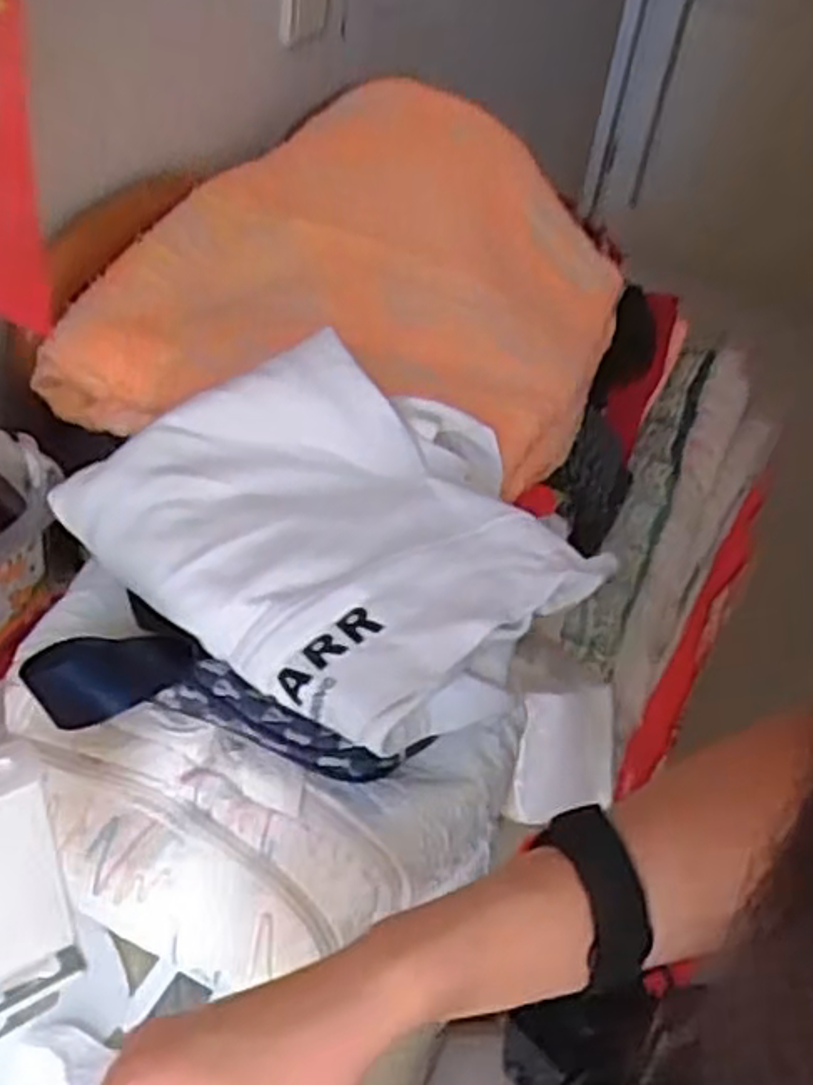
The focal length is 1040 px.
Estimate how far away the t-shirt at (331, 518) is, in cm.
62.4
